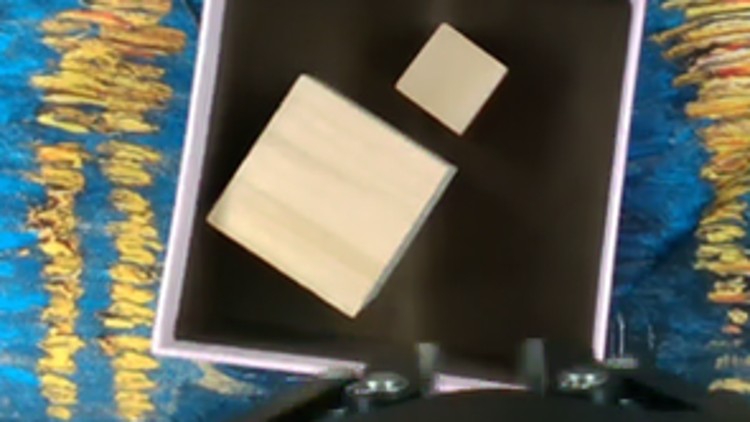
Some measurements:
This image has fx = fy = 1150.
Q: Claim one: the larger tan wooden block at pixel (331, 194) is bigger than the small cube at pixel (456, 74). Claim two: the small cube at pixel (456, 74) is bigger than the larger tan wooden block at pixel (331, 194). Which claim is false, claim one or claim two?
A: claim two
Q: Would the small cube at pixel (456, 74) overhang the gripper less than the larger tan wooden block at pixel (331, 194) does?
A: yes
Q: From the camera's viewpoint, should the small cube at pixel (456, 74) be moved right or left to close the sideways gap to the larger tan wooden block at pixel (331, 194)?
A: left
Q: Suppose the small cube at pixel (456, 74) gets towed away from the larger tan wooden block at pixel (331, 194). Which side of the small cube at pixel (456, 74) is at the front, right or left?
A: right
